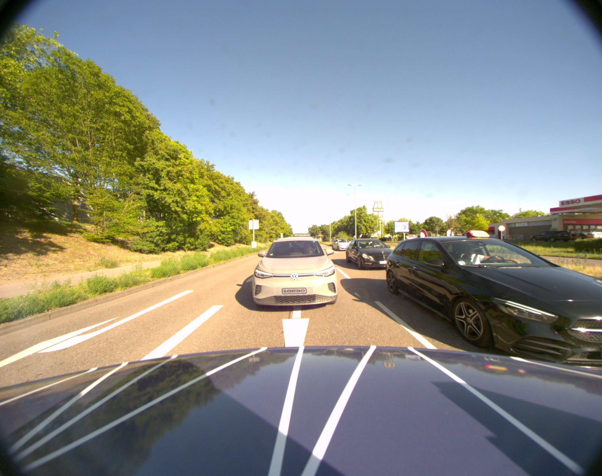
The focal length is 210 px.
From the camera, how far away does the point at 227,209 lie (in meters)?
27.5

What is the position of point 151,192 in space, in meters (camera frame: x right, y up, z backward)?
(-10.03, 3.20, -14.06)

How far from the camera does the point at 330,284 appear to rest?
425 centimetres

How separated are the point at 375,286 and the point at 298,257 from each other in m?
3.38

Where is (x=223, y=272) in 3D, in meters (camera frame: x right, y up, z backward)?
(-4.34, -1.76, -11.66)

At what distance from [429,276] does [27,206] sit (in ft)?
54.3

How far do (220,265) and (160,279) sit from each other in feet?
18.4

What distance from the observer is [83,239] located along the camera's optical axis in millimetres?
12593

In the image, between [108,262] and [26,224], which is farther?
[26,224]

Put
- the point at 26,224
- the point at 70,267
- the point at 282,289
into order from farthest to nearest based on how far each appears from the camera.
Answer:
the point at 26,224, the point at 70,267, the point at 282,289

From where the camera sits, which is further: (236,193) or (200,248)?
(236,193)

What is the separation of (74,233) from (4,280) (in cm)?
736

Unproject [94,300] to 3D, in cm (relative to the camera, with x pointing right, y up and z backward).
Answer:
(-564, -162, -575)

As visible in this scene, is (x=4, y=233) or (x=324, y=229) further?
(x=324, y=229)

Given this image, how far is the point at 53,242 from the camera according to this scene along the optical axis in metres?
11.1

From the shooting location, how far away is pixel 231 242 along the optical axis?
3062 centimetres

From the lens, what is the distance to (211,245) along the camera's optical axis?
2650cm

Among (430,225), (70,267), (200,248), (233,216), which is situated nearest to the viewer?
(70,267)

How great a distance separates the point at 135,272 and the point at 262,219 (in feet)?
135

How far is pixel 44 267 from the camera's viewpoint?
29.1ft

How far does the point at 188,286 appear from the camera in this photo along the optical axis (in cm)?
828

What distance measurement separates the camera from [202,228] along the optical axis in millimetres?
19707

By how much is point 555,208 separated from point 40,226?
60951 mm
